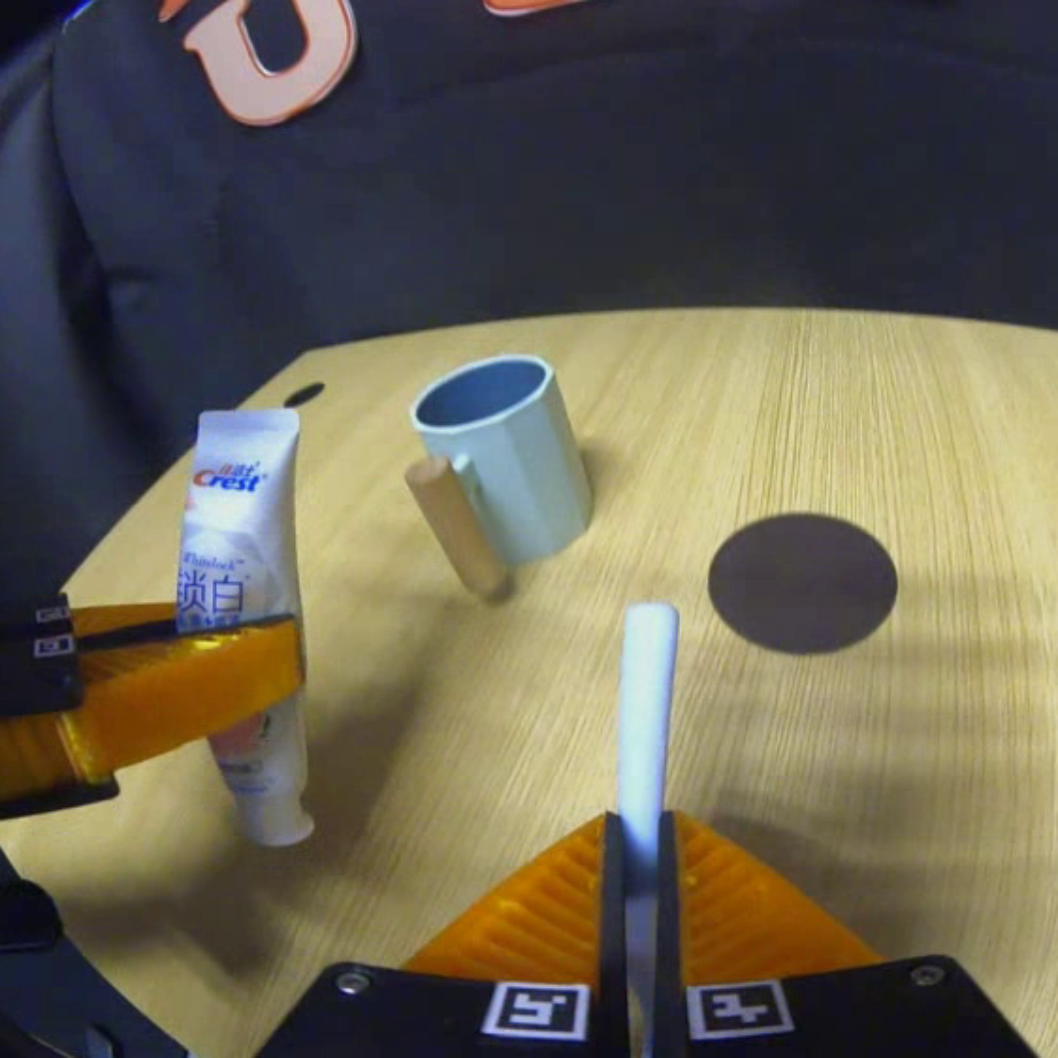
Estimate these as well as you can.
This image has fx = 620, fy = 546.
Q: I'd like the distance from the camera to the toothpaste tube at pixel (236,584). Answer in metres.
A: 0.159 metres
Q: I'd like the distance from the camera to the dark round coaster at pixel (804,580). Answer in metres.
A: 0.260 metres
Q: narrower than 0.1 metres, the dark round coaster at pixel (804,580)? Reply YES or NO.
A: YES
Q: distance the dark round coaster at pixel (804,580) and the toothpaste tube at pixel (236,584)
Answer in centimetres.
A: 21.9 centimetres
